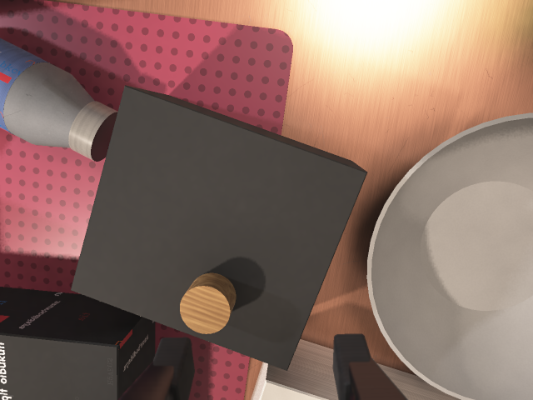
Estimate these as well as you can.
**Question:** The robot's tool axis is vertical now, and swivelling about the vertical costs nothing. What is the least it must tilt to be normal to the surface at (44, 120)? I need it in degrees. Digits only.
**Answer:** 23

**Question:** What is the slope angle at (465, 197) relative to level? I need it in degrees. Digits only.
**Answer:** 0

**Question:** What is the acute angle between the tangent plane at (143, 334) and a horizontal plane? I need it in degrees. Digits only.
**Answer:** 90

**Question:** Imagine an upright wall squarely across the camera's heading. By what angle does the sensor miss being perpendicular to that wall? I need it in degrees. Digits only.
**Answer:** 12

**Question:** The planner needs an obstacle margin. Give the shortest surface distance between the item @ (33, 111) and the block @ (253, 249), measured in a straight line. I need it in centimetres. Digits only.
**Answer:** 1.7

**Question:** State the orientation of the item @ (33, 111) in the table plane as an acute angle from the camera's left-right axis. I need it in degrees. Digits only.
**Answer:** 26

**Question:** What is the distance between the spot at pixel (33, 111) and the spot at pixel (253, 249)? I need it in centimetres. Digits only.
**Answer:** 13.0

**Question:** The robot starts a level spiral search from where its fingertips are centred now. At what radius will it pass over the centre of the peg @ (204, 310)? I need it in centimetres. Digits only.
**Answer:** 3.5

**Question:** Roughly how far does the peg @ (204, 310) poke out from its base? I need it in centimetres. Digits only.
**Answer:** 1.6

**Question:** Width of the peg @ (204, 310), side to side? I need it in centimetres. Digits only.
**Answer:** 2.3

